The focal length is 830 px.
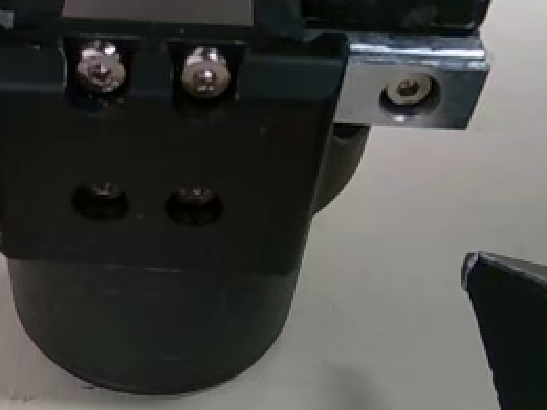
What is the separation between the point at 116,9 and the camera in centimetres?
7.7

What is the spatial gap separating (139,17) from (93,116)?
0.033 feet

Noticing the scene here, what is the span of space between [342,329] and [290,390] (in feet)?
0.048

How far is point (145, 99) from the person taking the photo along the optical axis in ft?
0.243

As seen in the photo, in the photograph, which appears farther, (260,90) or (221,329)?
(221,329)

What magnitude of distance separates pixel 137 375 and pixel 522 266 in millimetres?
53

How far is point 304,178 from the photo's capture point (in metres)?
0.081

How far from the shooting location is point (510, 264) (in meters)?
0.097

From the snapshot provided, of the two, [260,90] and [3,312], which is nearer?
[260,90]

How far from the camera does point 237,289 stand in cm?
10.7

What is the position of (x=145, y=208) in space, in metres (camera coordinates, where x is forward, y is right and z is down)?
(0.083, -0.013, 0.000)

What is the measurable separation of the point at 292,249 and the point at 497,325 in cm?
2.7

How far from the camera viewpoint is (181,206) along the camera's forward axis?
8.5 centimetres

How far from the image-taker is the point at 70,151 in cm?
7.8

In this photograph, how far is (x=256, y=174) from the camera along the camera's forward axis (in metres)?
0.081

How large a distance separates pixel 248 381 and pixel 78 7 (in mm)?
68

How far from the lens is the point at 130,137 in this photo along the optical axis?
77 millimetres

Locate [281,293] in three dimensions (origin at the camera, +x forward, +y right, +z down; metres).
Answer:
(0.118, 0.001, 0.013)

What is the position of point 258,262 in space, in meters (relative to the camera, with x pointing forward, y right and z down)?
(0.090, -0.002, 0.006)
